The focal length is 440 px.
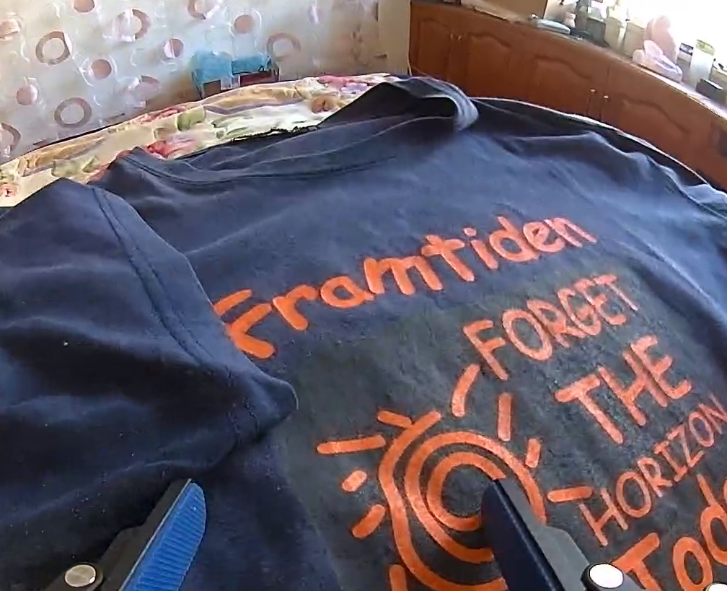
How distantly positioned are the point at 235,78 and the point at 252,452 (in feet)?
5.808

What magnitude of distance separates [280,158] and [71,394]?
172 millimetres

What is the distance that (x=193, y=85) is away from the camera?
162.8 cm

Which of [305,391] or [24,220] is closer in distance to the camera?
[305,391]

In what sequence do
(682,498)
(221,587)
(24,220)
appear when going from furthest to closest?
(24,220) → (682,498) → (221,587)

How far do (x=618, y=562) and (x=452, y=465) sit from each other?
0.061 m

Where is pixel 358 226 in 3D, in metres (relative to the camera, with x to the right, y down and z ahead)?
(-0.002, -0.032, 0.203)

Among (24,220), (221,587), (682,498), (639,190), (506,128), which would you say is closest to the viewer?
(221,587)

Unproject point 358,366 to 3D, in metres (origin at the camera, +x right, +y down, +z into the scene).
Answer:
(-0.002, 0.023, 0.145)

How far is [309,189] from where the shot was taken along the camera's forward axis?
224 millimetres

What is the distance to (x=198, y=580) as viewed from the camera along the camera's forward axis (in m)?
0.088

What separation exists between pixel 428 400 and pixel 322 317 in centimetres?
4.9

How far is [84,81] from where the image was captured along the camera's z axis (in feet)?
4.518

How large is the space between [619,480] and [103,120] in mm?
1983

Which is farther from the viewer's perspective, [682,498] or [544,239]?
[544,239]

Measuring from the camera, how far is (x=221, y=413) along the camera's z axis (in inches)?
4.70

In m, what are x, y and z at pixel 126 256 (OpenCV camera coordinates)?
(-0.097, -0.020, 0.167)

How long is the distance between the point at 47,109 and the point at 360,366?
1.922 metres

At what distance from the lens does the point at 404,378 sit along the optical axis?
142mm

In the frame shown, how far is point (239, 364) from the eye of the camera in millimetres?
132

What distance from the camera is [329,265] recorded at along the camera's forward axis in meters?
0.183

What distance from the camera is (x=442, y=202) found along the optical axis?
0.225m

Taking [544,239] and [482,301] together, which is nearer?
[482,301]
